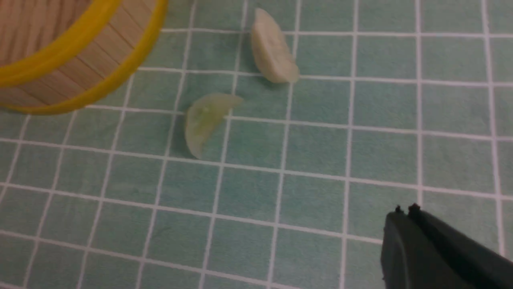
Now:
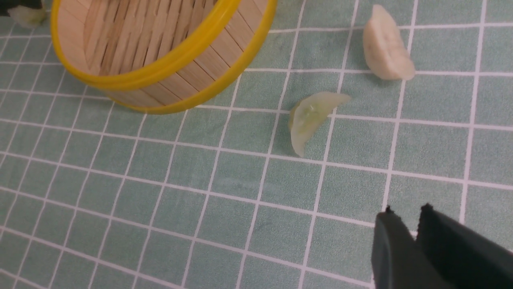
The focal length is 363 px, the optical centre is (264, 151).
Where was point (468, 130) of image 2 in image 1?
[347, 131]
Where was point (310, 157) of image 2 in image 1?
[208, 159]
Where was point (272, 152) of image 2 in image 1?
[170, 155]
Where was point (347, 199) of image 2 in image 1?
[243, 198]
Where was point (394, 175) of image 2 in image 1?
[286, 174]
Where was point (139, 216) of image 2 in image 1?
[24, 226]
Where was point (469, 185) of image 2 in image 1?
[350, 182]
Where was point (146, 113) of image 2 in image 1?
[30, 114]
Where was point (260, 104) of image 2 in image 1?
[156, 104]
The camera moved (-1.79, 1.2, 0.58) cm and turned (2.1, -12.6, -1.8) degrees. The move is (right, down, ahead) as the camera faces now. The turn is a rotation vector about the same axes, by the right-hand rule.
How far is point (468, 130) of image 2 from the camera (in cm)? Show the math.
Same point in image 1: (347, 131)
Lens distortion: small
Corrected for the turn = (347, 131) rotated by (-2.1, 12.6, 1.8) degrees = (437, 147)
Shift in x = 437 − 468 = -31 px
Pixels from centre = 437 − 264 = 173 px
Depth = (focal length × move right − pixels from centre × move ahead) ÷ shift = (363 × (-1.79) − 173 × 0.58) ÷ (-31) = (-649.77 − 100.34) ÷ (-31) = -750.11 ÷ (-31) = 24.2 cm
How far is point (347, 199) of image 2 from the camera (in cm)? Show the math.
Same point in image 1: (243, 198)
Lens distortion: small
Corrected for the turn = (243, 198) rotated by (-2.1, 12.6, 1.8) degrees = (322, 213)
Shift in x = 322 − 347 = -25 px
Pixels from centre = 322 − 264 = 58 px
Depth = (focal length × move right − pixels from centre × move ahead) ÷ shift = (363 × (-1.79) − 58 × 0.58) ÷ (-25) = (-649.77 − 33.64) ÷ (-25) = -683.41 ÷ (-25) = 27.3 cm
